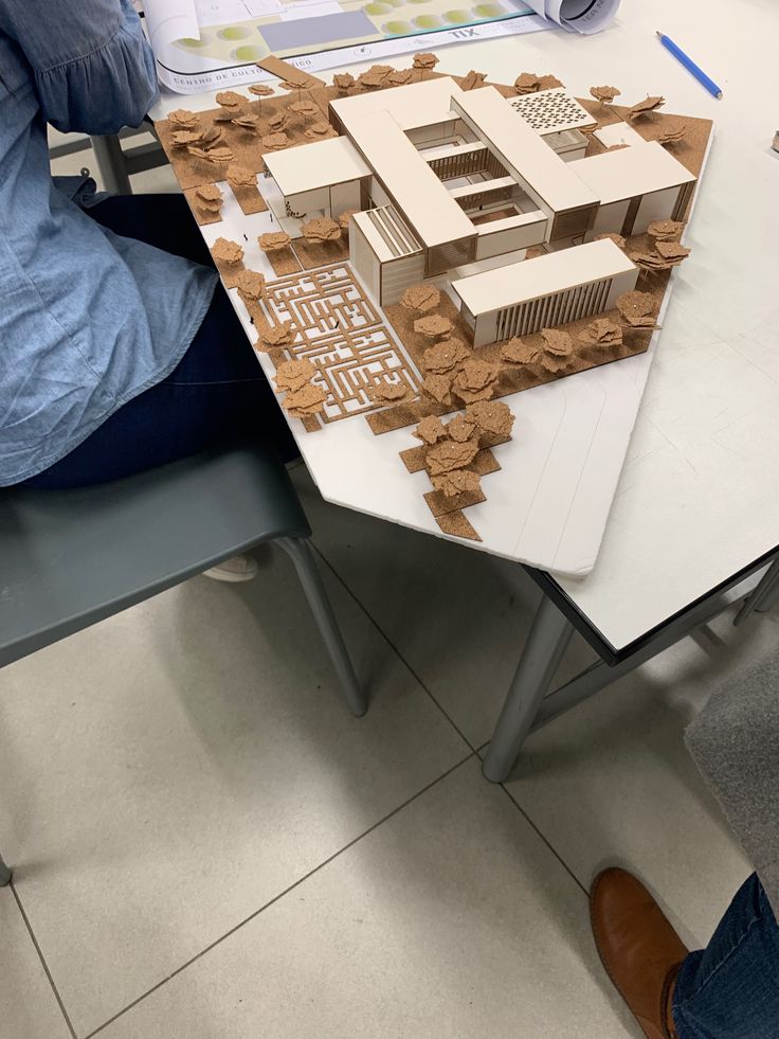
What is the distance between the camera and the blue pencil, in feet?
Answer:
The camera is separated from the blue pencil by 4.2 feet.
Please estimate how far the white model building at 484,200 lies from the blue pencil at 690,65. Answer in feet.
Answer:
The actual distance between the white model building at 484,200 and the blue pencil at 690,65 is close to 1.5 feet.
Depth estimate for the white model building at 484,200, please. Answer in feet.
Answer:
In this image, the depth of the white model building at 484,200 is roughly 3.4 feet.
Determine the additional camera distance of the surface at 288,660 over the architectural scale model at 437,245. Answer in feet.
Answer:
Seen from the camera, the surface at 288,660 lies further off than the architectural scale model at 437,245 by about 1.9 feet.
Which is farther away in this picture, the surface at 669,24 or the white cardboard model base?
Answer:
Of the pair the surface at 669,24 and the white cardboard model base, the one farther out is the surface at 669,24.
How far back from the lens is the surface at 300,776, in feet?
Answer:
The distance between the lens and the surface at 300,776 is 4.6 feet.
